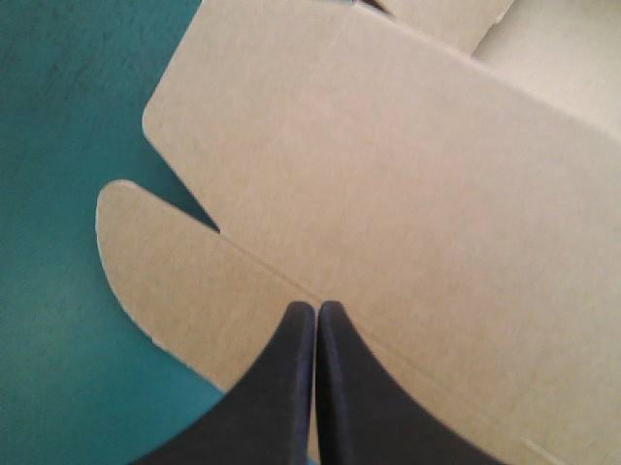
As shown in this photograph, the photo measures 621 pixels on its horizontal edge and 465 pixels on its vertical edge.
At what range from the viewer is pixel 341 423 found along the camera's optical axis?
0.071 m

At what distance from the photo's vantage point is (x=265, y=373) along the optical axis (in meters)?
0.085

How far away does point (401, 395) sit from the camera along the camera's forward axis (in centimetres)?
7.9

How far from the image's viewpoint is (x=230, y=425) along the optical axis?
6.8cm

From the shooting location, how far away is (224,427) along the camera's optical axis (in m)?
0.068

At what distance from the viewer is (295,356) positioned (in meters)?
0.091

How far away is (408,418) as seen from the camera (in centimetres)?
7.2

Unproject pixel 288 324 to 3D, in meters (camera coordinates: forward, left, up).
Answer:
(0.104, 0.005, -0.025)

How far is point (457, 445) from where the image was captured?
0.064m

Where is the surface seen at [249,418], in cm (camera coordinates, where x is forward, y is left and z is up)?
(7.1, 0.9, -3.0)

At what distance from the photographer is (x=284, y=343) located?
96mm

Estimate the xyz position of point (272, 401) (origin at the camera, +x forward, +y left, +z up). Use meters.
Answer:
(0.076, 0.006, -0.030)
